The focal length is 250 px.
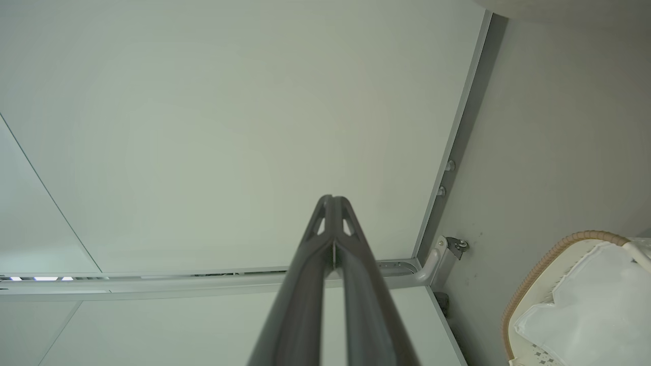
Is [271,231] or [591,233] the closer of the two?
[591,233]

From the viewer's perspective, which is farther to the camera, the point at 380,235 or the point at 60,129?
the point at 380,235

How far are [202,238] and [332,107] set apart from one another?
594mm

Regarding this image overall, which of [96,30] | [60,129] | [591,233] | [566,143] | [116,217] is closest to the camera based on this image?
[591,233]

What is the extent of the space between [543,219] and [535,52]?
351 millimetres

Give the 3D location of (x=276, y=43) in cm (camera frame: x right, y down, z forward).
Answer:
(-10.8, -31.1, 55.3)

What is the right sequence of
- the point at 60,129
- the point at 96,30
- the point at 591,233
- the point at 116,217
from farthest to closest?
1. the point at 116,217
2. the point at 60,129
3. the point at 96,30
4. the point at 591,233

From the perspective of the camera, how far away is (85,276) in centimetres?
79.7

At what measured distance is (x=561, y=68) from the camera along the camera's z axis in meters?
0.45

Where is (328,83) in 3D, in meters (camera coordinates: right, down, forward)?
(0.008, -0.240, 0.606)

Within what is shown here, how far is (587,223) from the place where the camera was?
0.41 m

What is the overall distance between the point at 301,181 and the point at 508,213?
0.54 metres

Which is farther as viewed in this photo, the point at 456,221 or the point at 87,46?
the point at 456,221

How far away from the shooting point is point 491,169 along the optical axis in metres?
0.65

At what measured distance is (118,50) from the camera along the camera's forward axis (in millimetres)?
515

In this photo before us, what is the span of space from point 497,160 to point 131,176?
96.5cm

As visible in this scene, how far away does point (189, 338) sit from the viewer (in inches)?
25.75

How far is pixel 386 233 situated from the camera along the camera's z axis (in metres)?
0.89

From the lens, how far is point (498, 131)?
61.8cm

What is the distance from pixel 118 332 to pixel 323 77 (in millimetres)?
867

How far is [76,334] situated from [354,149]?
913mm

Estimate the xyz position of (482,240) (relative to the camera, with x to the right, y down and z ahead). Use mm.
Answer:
(435, 161, 680)

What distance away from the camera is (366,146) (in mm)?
702
